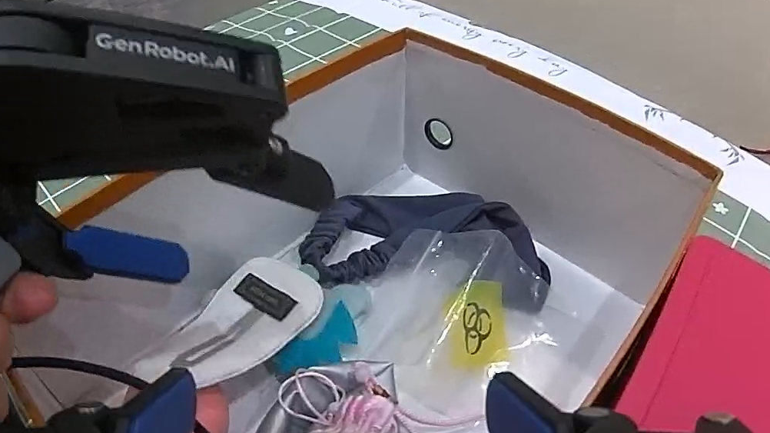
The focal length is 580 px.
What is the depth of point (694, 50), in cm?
57.9
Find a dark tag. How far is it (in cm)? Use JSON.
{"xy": [265, 298], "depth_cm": 29.4}
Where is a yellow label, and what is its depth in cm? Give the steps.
Pixel: (468, 295)
Edge pixels: (474, 280), (480, 370)
Size in the image = sqrt((480 - 474)**2 + (370 - 280)**2) = 90 px
Real size ~ 4.8 cm
Distance = focal length * real size / size in the image = 580 * 4.8 / 90 = 30.9 cm
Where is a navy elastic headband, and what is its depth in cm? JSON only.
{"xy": [399, 218], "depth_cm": 36.3}
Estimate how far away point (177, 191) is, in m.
0.274
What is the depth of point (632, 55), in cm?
56.9
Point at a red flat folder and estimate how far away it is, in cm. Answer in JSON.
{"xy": [760, 364], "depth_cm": 16.1}
